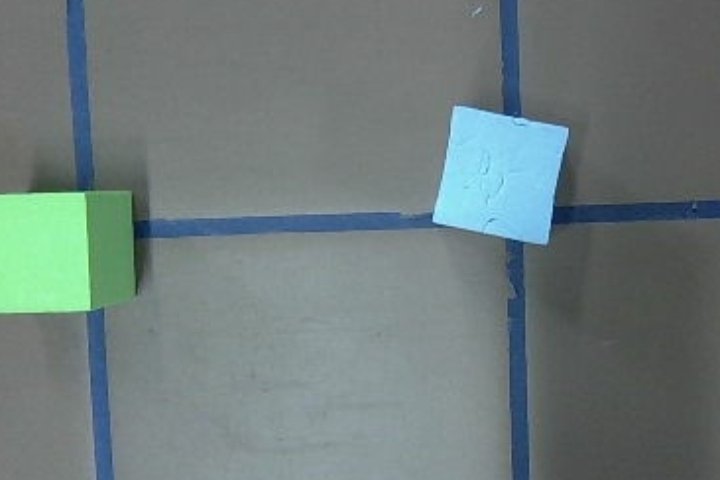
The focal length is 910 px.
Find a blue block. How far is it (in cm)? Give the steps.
Pixel: (504, 160)
Edge pixels: (489, 233), (511, 119)
Apparent size = √((511 − 489)² + (233 − 119)²) = 116 px
Real size ≈ 5.8 cm
Distance = focal length × real size ÷ apparent size = 910 × 5.8 ÷ 116 = 45.5 cm
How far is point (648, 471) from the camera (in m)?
0.53
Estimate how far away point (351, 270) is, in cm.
51.9
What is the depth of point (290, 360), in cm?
52.3
